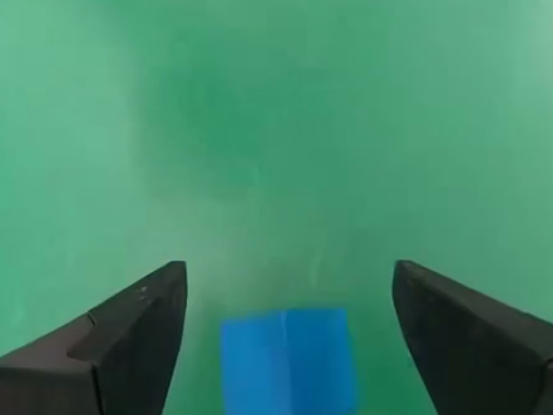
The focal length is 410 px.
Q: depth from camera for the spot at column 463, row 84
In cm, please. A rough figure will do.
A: about 15 cm
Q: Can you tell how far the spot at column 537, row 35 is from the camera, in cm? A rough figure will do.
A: about 16 cm
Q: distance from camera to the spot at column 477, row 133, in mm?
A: about 148 mm
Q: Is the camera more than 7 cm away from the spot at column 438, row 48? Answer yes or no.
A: yes
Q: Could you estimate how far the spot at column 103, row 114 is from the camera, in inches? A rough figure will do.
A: about 6 in
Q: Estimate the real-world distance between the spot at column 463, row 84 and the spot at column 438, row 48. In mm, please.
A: about 18 mm
